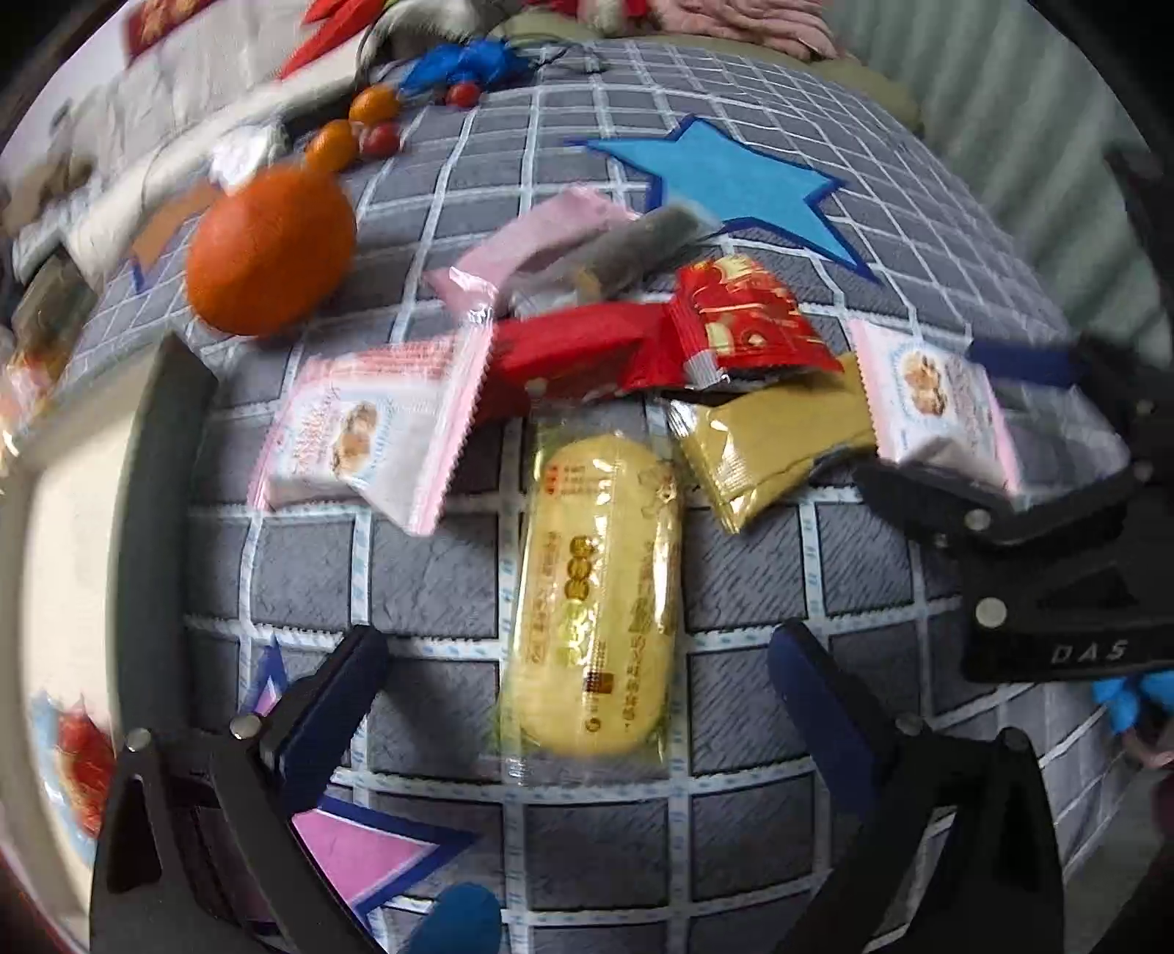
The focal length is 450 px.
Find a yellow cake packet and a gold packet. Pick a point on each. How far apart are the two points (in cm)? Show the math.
Yellow cake packet: pixel (595, 588), depth ~ 10.1 cm
Gold packet: pixel (778, 441), depth ~ 11.1 cm
Difference in the image plane ~ 6.1 cm
Depth difference = 11.1 - 10.1 = 1.0 cm
Distance = sqrt(difference in the image plane**2 + depth difference**2) = sqrt(6.1**2 + 1.0**2) = 6.2 cm
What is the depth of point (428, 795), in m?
0.095
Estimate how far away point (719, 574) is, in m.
0.115
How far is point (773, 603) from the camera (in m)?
0.113
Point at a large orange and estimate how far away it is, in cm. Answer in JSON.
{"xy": [268, 250], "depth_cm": 10.5}
